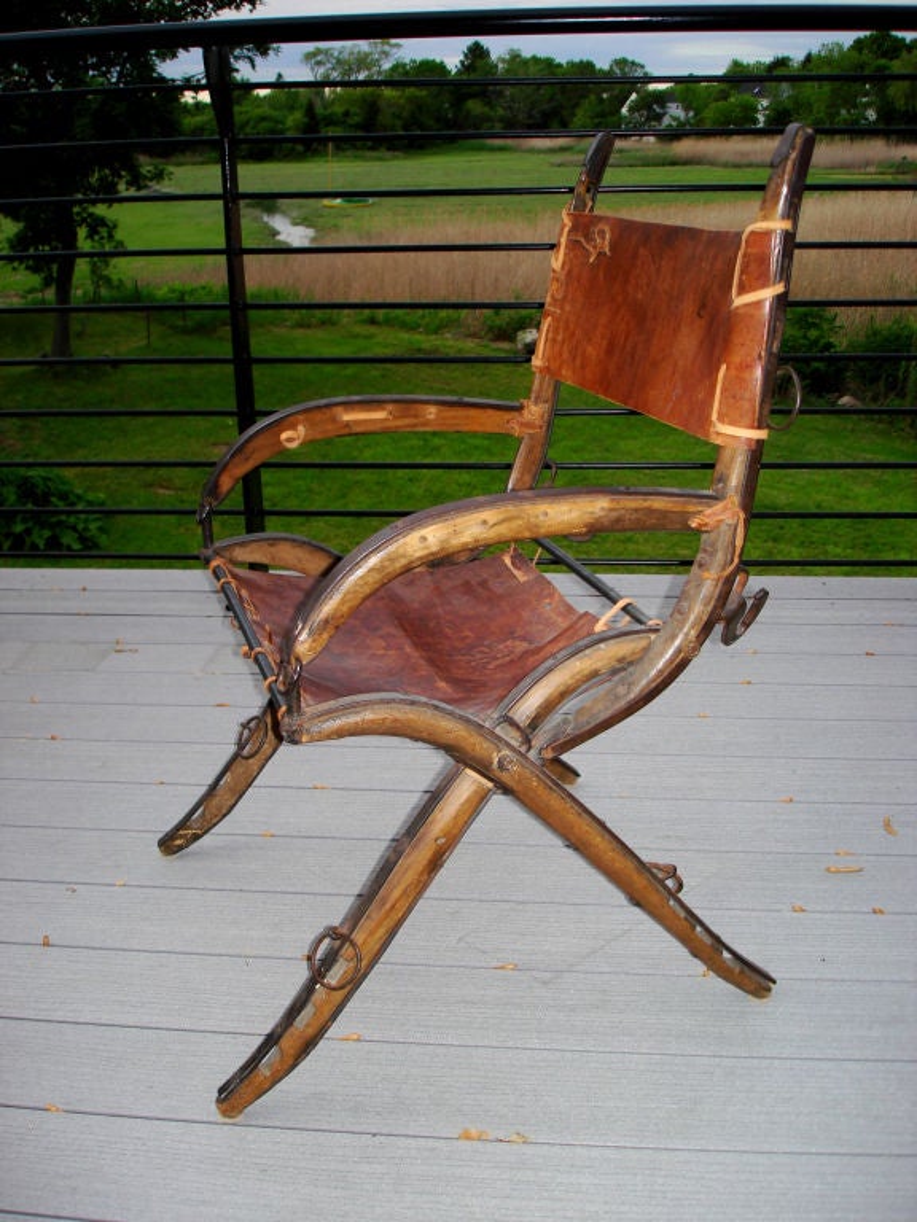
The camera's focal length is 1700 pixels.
Distance of the bent wood shaft at <543, 809> from the lens? Report lengths in cm. -> 167
The curved wooden armrest at <481, 533> vs the brown leather at <430, 630>, which is nearer the lens? -> curved wooden armrest
